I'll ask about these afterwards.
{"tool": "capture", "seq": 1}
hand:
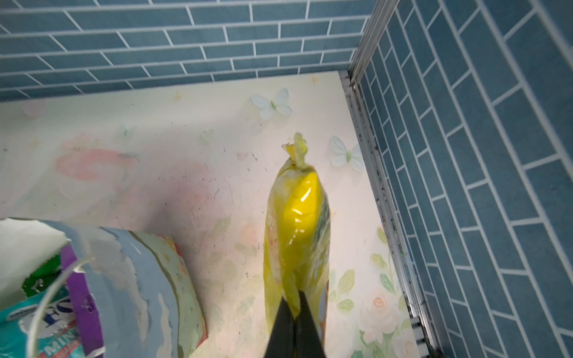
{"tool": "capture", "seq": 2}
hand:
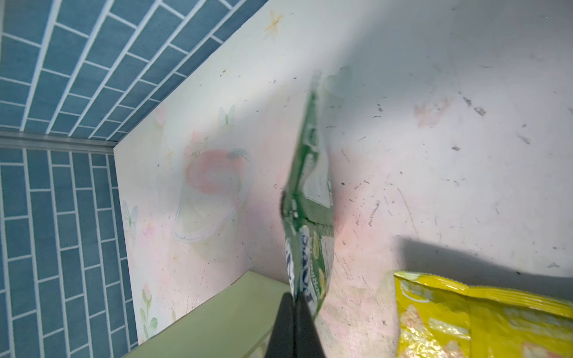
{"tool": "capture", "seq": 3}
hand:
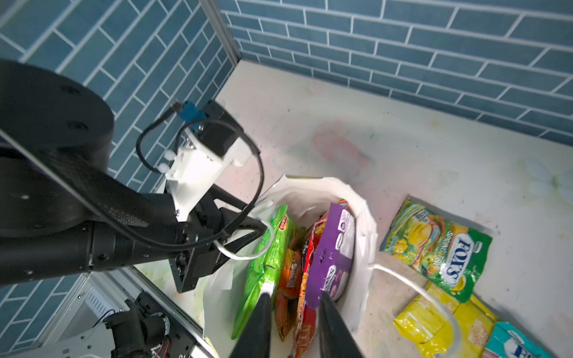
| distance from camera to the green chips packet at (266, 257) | 29.7 cm |
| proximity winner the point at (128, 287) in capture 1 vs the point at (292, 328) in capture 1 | the point at (292, 328) in capture 1 |
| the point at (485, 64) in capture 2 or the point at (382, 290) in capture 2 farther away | the point at (382, 290) in capture 2 |
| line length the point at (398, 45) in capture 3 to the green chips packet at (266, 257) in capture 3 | 50.5 cm |
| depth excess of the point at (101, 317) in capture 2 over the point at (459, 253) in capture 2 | 40.6 cm |
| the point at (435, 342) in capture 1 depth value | 44.8 cm |
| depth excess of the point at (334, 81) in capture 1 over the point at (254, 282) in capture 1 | 17.8 cm |
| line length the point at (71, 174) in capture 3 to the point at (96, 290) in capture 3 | 67.5 cm |
